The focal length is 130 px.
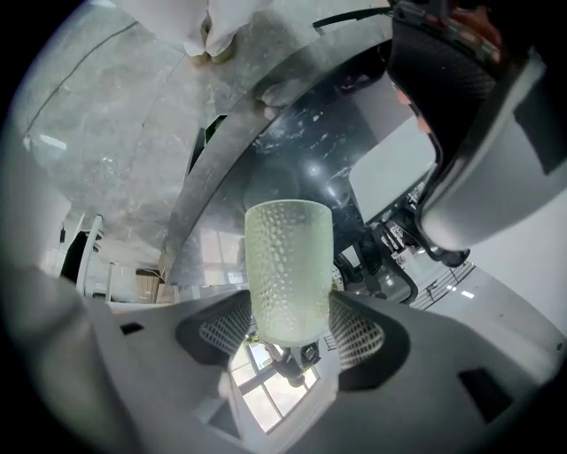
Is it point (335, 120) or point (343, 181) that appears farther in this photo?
point (343, 181)

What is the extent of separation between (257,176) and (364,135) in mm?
114

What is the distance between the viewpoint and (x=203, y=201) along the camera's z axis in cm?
13.2

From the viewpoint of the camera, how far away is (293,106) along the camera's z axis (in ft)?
0.27

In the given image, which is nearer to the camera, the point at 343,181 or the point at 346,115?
the point at 346,115

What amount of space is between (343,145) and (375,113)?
0.05 metres

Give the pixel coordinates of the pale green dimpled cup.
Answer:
(287, 267)

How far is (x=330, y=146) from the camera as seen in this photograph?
0.368ft

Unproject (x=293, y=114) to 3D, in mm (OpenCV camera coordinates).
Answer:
(5, -86, 86)

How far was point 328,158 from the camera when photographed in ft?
0.40

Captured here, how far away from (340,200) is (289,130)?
0.12 meters

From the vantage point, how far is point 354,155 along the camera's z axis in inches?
4.89

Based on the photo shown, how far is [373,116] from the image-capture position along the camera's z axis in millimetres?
92

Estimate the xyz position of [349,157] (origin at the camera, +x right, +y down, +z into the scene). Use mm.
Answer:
(66, -72, 125)

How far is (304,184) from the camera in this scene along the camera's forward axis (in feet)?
0.46

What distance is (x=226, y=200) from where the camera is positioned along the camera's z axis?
13.2 cm

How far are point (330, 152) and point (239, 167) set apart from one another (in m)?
0.09

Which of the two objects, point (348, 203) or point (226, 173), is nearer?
point (226, 173)
